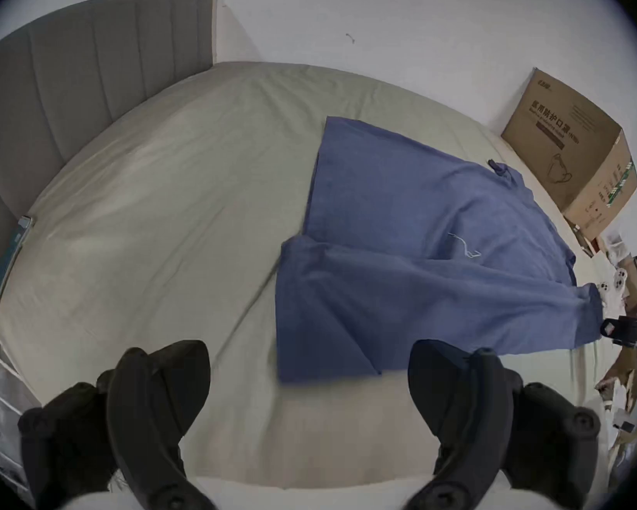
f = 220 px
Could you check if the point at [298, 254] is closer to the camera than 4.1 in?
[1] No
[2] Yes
1
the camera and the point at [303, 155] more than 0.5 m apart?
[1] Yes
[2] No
2
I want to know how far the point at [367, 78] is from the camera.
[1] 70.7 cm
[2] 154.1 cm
1
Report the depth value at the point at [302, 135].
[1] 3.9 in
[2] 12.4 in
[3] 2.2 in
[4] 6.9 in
2
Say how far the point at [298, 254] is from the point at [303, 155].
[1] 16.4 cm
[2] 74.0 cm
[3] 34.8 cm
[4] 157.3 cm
1
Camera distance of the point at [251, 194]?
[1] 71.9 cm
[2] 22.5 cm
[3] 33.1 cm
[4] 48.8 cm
2
